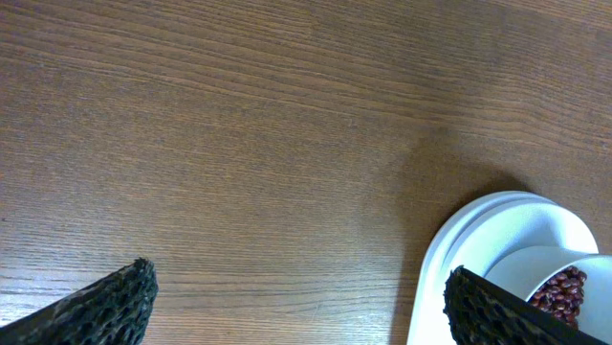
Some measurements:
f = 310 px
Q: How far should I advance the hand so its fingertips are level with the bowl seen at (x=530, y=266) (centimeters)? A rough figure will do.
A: 9 cm
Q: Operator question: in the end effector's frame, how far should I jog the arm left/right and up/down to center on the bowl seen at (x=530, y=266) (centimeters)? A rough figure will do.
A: Right by 15 cm, down by 8 cm
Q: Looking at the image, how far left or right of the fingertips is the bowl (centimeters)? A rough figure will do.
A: Right by 15 cm
